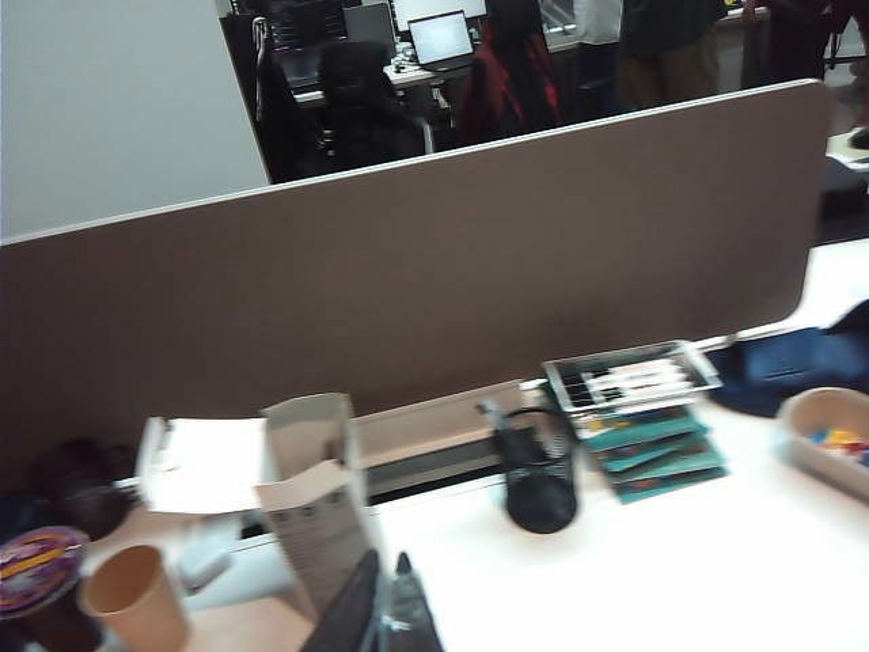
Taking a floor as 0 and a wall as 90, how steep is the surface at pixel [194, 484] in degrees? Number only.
22

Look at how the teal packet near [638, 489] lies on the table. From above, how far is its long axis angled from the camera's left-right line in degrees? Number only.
4

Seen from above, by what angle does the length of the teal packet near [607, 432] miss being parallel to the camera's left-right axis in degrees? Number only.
5

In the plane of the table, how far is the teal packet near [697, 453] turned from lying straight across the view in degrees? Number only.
8

